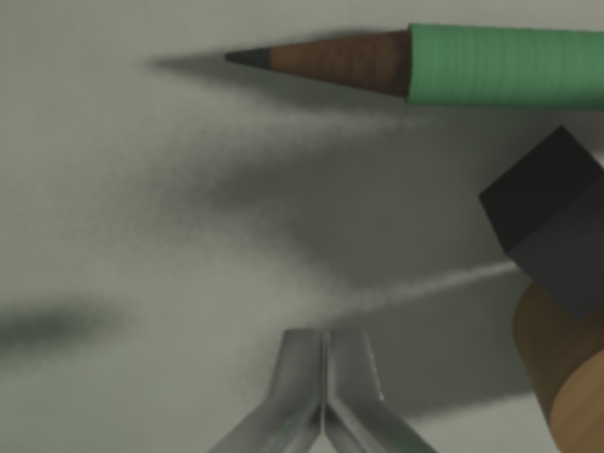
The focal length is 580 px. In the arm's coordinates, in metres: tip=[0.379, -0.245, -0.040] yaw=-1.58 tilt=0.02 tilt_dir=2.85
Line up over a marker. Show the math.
Marker: at (522, 68)
Where the gripper would land: (325, 266)
Gap right in the picture ≈ 0.037 m
Gap up in the picture ≈ 0.058 m
Picture right, in the arm's axes = (cos(yaw), sin(yaw)) = (cos(-1.58), sin(-1.58)) = (-0.009, -1.000)
Picture up, in the arm's axes = (-sin(yaw), cos(yaw)) = (1.000, -0.009)
Move = gap right × picture right + gap up × picture up = 0.037 × (-0.009, -1.000) + 0.058 × (1.000, -0.009) = (0.058, -0.038) m
Target = tip + move = (0.379, -0.245) + (0.058, -0.038) = (0.437, -0.283) m
Length of the move = √(0.058² + (-0.038)²) = 0.069 m
Lined up already (within 0.02 m)? 0.069 ≥ 0.02, so no
